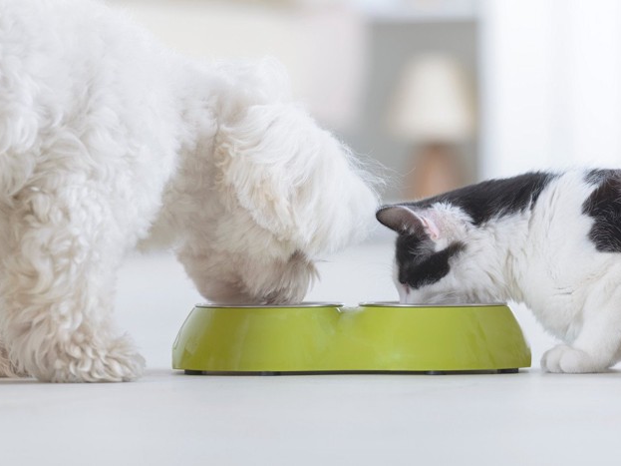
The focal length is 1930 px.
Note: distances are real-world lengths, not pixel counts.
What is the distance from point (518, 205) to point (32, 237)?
1.30m

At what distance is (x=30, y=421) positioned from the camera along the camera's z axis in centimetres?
252

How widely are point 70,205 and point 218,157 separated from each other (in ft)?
1.87

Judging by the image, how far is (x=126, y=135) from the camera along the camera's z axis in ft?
11.1

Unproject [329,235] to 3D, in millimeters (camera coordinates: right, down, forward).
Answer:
(37, 6, 3800)

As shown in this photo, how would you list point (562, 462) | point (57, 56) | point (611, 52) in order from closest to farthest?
point (562, 462) < point (57, 56) < point (611, 52)

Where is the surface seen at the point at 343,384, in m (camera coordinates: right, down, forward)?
(0.06, 0.26, 3.34)

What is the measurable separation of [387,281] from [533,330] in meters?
2.39

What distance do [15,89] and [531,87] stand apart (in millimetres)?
9570

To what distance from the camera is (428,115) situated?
43.4 ft

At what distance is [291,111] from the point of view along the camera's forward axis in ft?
12.7

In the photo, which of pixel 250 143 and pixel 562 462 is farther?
pixel 250 143

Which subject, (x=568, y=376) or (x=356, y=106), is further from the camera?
(x=356, y=106)

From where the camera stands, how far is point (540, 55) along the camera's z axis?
1252cm

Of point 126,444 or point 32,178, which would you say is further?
point 32,178

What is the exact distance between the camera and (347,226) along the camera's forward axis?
3.84m

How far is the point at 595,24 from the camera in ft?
41.0

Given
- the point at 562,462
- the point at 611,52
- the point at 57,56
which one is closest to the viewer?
the point at 562,462

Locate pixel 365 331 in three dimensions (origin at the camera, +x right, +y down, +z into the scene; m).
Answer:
(0.11, 0.19, 3.73)

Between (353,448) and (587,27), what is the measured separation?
421 inches

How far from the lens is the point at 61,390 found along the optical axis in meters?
3.20

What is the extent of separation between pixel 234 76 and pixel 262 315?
58cm

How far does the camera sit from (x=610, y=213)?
380 cm
